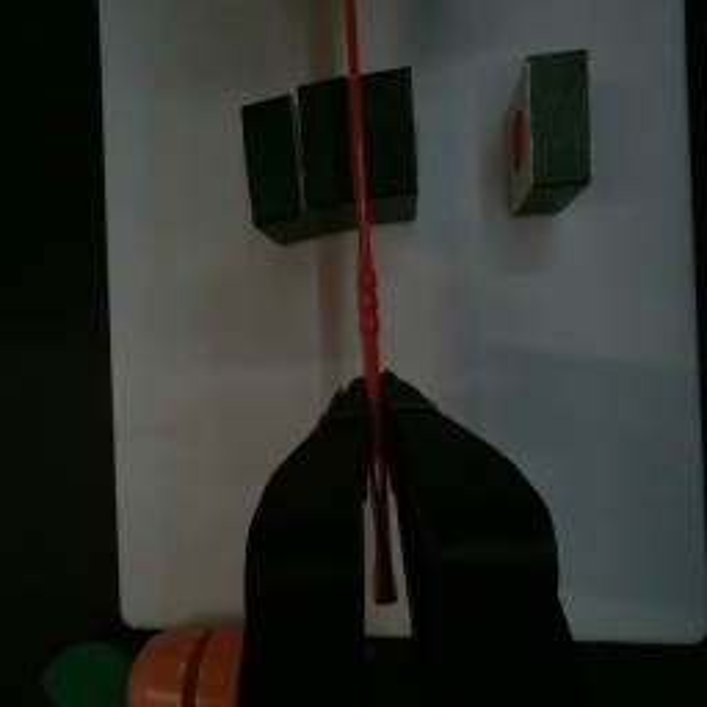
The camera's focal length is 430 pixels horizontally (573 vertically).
### 400 mm — is the spot at pixel (164, 109) closer than that to the camera?
Yes.

### What's the depth to the spot at pixel (222, 531)?
196 mm.

### Estimate the distance that separates the spot at pixel (62, 448) and the spot at pixel (222, 531).
85 mm.

### How far from the camera would you say the spot at pixel (197, 310) is?
197 mm.

### Measured from the camera, is the spot at pixel (310, 109) farther than the spot at pixel (64, 534)?
No.

### In three-dimensional space, how far apart are the spot at pixel (539, 332) and the spot at pixel (197, 310)?
150 mm.

